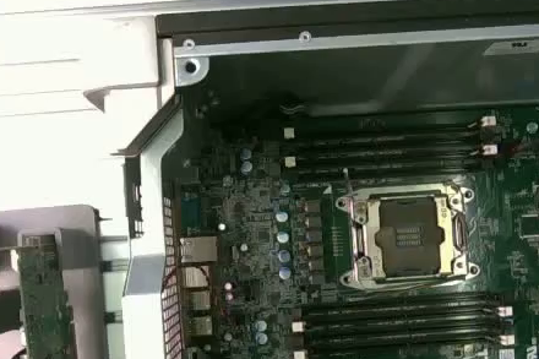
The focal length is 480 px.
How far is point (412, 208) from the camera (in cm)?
35.4
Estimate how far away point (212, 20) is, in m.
0.206
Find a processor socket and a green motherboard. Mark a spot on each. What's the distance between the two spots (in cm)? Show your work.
Processor socket: at (408, 229), depth: about 35.4 cm
Green motherboard: at (270, 233), depth: about 35.5 cm
Difference across the image: about 10.1 cm
Depth difference = 35.5 - 35.4 = 0.1 cm
Total distance = sqrt(difference across the image^2 + depth difference^2) = sqrt(10.1^2 + 0.1^2) = 10.1 cm
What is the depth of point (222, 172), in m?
0.356
